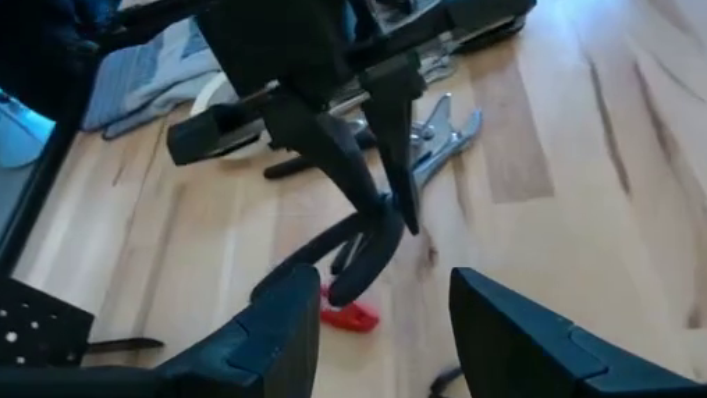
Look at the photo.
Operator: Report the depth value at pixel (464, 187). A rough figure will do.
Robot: 36 cm
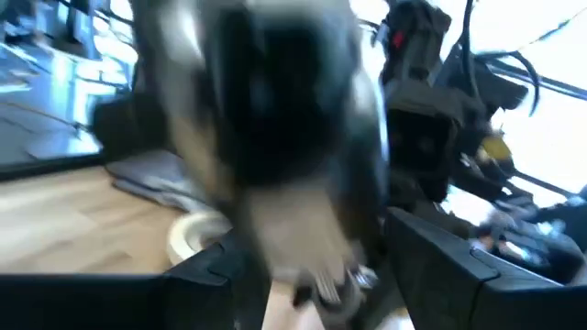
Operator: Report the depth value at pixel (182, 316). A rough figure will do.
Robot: 4 cm
